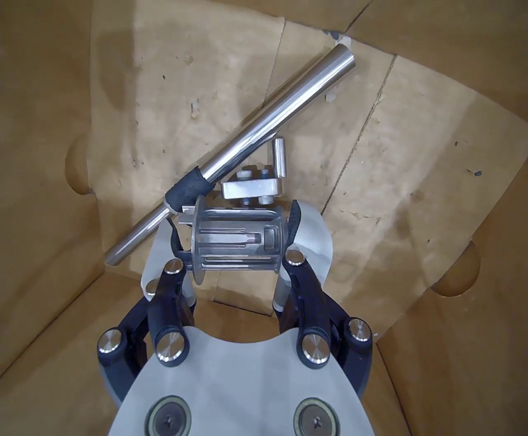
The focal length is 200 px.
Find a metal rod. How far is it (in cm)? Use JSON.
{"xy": [277, 143], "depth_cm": 12.6}
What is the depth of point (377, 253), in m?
0.16
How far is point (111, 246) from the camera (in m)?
0.19
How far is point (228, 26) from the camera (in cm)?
10.8
